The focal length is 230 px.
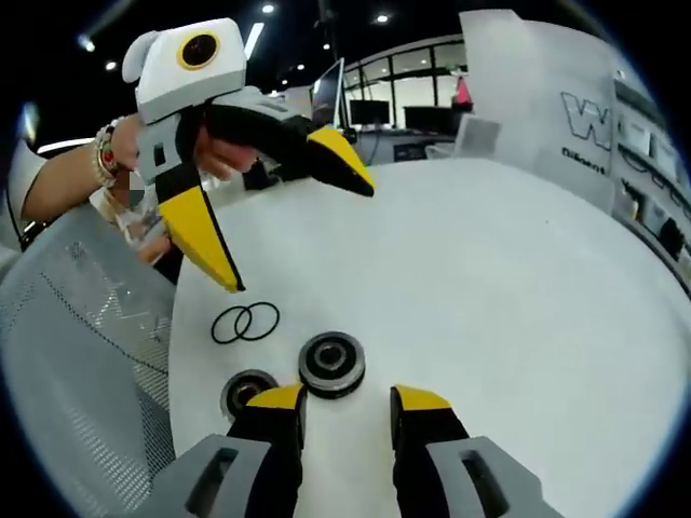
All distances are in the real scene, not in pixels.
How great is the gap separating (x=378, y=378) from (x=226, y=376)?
113mm

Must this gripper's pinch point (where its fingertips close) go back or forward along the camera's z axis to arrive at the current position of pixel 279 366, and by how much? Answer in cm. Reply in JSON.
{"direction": "forward", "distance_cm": 2.6}

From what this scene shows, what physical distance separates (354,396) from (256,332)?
0.098 metres

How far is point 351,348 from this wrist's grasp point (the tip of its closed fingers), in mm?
20

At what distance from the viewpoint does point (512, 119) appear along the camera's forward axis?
4.232 feet

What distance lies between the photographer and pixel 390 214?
0.336m

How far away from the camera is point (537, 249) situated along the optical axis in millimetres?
239

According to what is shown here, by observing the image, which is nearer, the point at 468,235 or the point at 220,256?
the point at 220,256

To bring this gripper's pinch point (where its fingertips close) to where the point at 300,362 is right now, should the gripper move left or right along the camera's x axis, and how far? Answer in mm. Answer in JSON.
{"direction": "left", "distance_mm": 34}

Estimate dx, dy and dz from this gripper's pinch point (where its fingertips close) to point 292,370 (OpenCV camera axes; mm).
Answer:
(-44, 7, 23)

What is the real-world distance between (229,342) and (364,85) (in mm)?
4699

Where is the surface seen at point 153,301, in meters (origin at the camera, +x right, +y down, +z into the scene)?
(-0.238, 0.034, 0.202)

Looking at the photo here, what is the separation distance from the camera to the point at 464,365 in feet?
0.451

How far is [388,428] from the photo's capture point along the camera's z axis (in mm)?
111

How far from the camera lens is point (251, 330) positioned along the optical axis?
0.179 metres

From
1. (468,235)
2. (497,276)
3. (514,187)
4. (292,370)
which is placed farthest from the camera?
(514,187)

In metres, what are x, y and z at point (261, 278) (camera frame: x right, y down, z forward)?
(-0.094, 0.005, 0.234)

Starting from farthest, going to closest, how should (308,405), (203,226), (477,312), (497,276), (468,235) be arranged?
(468,235), (497,276), (477,312), (308,405), (203,226)

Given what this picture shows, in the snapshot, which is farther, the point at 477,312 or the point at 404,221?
the point at 404,221

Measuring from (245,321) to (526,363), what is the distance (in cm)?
23.8

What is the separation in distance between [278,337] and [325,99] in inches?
29.22

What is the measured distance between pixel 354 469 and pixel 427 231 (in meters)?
0.276

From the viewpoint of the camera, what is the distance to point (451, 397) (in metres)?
0.120

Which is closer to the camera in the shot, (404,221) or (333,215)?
(404,221)

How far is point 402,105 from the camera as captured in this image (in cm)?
289.2

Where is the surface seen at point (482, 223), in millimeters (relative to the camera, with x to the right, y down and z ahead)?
(203, -76, 300)

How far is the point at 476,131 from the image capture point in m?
1.169
